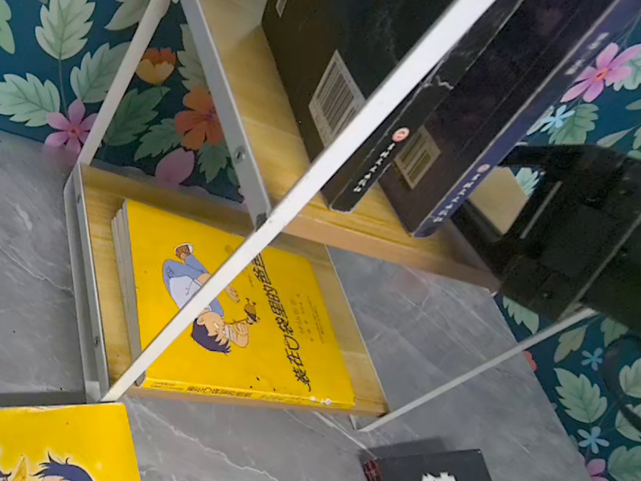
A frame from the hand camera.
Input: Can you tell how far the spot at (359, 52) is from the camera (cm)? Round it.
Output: Somewhere near 28 cm.
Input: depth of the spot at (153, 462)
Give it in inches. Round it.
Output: 14 in from the camera.
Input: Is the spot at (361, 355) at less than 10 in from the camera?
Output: no
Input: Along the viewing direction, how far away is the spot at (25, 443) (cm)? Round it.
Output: The depth is 28 cm.
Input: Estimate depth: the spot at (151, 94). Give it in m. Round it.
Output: The camera is 0.52 m from the spot at (151, 94).
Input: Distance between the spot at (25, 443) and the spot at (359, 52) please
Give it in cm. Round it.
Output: It comes to 27 cm.
